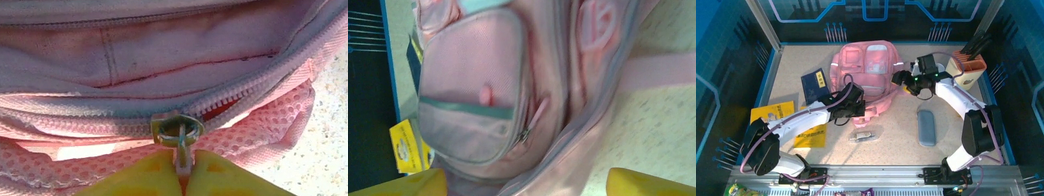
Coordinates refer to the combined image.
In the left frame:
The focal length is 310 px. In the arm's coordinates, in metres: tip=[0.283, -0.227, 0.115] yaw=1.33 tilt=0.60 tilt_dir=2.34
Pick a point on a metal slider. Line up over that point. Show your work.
Metal slider: pixel (177, 130)
Going straight down, the gripper lands at: (127, 115)
Offset right in the image ≈ -0.004 m
Offset up in the image ≈ 0.012 m (as if seen from straight overhead; perspective puts the point's pixel below the landing spot)
Image right, in the arm's axes = (cos(yaw), sin(yaw)) = (cos(1.33), sin(1.33)) = (0.238, 0.971)
Image up, in the arm's axes = (-sin(yaw), cos(yaw)) = (-0.971, 0.238)
Move = offset right * image right + offset up * image up = -0.004 * (0.238, 0.971) + 0.012 * (-0.971, 0.238) = (-0.013, -0.001) m
Goal = tip + move = (0.283, -0.227) + (-0.013, -0.001) = (0.270, -0.228) m
Distance to move = sqrt((-0.013)^2 + (-0.001)^2) = 0.013 m
Lined up before moving (within 0.02 m)? 0.013 < 0.02, so yes
